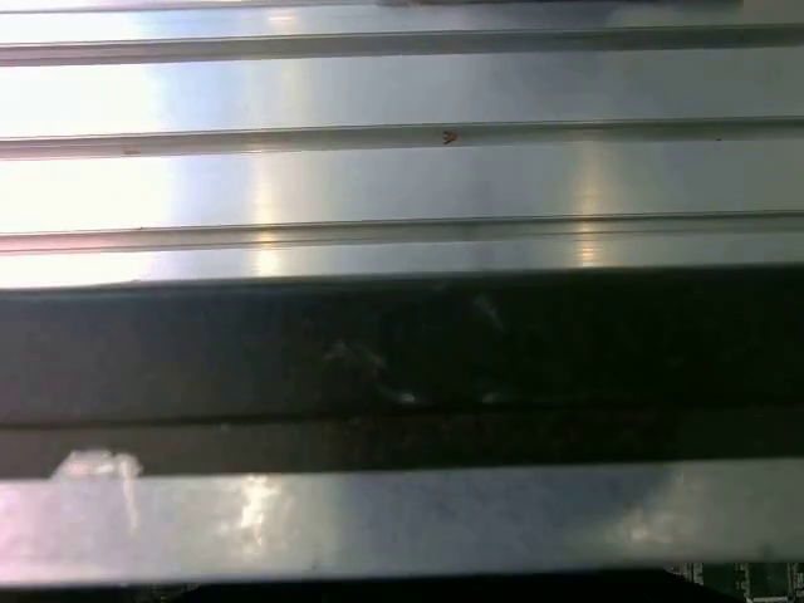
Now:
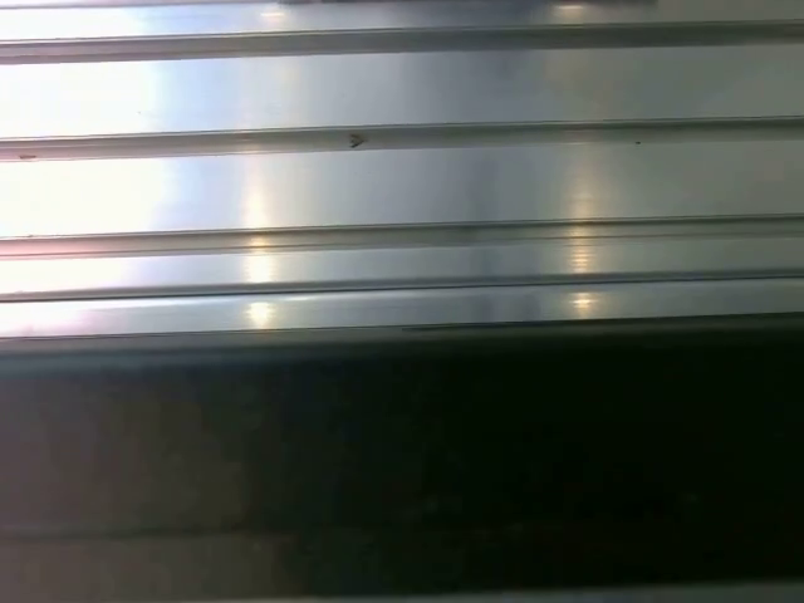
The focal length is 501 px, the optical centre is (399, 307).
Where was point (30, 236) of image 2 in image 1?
[139, 229]
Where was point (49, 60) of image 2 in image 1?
[158, 60]
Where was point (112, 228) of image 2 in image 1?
[218, 220]
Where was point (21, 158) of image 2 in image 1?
[131, 154]
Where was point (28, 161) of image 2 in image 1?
[137, 156]
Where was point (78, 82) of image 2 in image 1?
[185, 80]
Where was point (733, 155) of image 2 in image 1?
out of view
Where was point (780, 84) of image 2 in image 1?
out of view
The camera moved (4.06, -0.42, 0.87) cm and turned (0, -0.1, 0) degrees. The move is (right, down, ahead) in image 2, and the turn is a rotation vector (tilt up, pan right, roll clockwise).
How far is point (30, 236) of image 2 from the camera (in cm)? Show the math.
In image 1: (139, 229)
Lens distortion: small
Corrected for the turn = (139, 229) rotated by (0, 0.1, 0) degrees = (140, 229)
Shift in x = 140 − 30 = 110 px
Pixels from centre = 140 − 399 = -259 px
Depth = (focal length × move right − pixels from centre × move ahead) / shift = (501 × 4.06 − (-259) × 0.87) / 110 = (2034.06 − (-225.33)) / 110 = 2259.39 / 110 = 20.5 cm
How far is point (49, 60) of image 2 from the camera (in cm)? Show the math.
In image 1: (158, 60)
Lens distortion: small
Corrected for the turn = (158, 60) rotated by (0, 0.1, 0) degrees = (159, 60)
Shift in x = 159 − 49 = 110 px
Pixels from centre = 159 − 399 = -240 px
Depth = (focal length × move right − pixels from centre × move ahead) / shift = (501 × 4.06 − (-240) × 0.87) / 110 = (2034.06 − (-208.8)) / 110 = 2242.86 / 110 = 20.4 cm
